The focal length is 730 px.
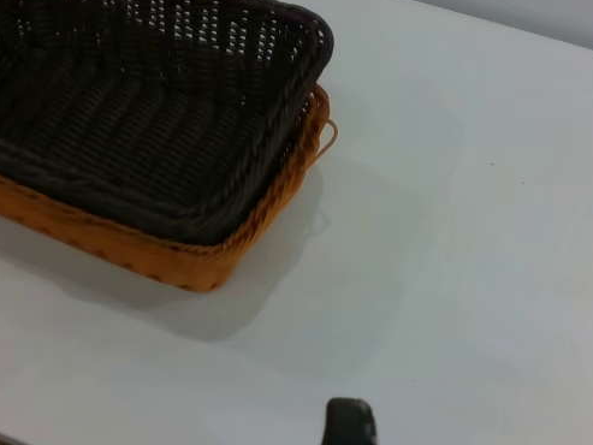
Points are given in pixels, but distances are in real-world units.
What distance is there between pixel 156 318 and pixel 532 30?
0.485 m

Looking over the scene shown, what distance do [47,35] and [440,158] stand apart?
0.352 m

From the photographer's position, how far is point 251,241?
1.539ft

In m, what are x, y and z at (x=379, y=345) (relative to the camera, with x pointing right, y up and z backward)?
(0.059, -0.088, -0.520)

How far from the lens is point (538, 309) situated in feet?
1.796

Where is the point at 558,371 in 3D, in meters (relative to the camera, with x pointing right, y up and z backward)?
(0.184, -0.105, -0.520)

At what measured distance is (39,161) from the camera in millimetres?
449

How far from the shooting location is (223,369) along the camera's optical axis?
0.502m

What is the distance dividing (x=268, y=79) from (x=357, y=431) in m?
0.491

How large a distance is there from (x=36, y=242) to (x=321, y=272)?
0.217 metres

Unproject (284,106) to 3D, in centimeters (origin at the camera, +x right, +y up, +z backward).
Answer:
(-0.8, 7.5, -47.4)

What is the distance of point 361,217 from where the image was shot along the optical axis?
58.4cm

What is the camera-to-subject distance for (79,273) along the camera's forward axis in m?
0.538

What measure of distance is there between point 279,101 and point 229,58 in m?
0.124

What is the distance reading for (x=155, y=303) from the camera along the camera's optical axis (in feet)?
1.731

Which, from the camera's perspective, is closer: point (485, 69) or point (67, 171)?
point (67, 171)

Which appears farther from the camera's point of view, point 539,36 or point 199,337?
point 539,36

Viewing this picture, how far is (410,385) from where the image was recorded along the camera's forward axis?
50.5 centimetres

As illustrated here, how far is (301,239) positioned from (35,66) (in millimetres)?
280

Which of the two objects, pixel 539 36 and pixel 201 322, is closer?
pixel 201 322

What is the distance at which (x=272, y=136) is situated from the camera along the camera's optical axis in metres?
0.459
